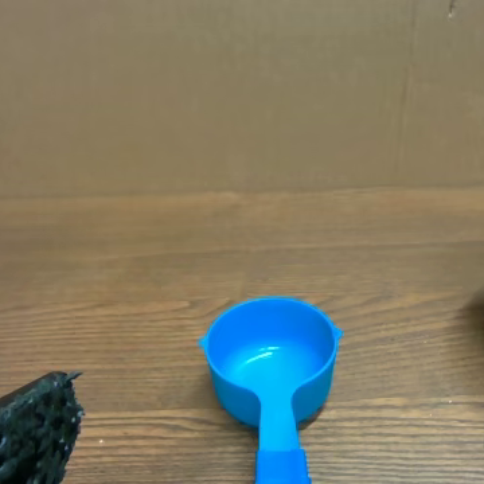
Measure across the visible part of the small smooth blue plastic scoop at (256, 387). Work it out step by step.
True size ≈ 7.1 cm
Edge pixels: (212, 378), (324, 401)
Size in the image = √((324 − 212)² + (401 − 378)²) = 114 px
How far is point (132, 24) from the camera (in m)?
0.508
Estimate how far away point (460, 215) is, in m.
0.536
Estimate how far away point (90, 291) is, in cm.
41.6
